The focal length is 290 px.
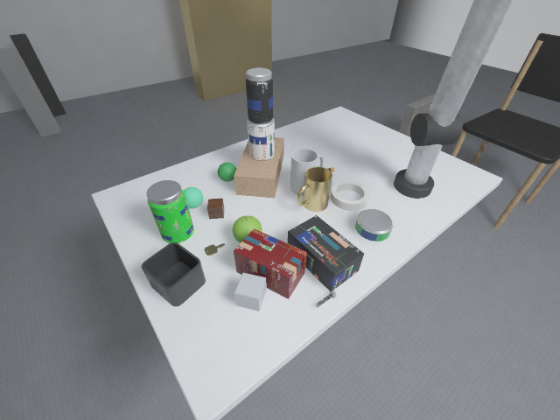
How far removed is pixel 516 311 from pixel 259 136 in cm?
134.8

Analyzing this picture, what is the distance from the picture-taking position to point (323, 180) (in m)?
0.769

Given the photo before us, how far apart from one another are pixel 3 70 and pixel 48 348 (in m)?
2.027

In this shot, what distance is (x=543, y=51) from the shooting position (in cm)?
147.5

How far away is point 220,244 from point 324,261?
0.250 meters

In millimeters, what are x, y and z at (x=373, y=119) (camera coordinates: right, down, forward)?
(855, -831, 2645)

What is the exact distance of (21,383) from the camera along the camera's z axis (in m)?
1.032

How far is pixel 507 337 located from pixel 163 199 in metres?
1.407

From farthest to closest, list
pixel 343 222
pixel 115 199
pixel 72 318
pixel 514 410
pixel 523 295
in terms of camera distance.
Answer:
pixel 523 295, pixel 72 318, pixel 514 410, pixel 115 199, pixel 343 222

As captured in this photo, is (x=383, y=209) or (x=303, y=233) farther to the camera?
(x=383, y=209)

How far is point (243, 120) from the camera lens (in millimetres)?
2611

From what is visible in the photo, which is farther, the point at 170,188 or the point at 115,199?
the point at 115,199

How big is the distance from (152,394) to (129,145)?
1.853 metres

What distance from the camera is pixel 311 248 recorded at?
23.18 inches

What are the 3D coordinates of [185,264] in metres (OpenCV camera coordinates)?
(-0.207, 0.119, 0.630)

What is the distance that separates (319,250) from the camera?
0.586 metres

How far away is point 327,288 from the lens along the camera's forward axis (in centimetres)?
58.8

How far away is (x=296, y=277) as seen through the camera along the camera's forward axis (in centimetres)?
56.5

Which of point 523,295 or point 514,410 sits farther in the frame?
point 523,295

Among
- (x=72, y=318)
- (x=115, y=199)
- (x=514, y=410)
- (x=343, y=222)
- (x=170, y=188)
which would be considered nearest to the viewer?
(x=170, y=188)

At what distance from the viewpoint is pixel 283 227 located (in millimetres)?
721

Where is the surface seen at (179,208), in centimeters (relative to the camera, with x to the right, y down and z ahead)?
(-21.5, -0.3, 61.8)

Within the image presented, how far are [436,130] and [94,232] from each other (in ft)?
5.504
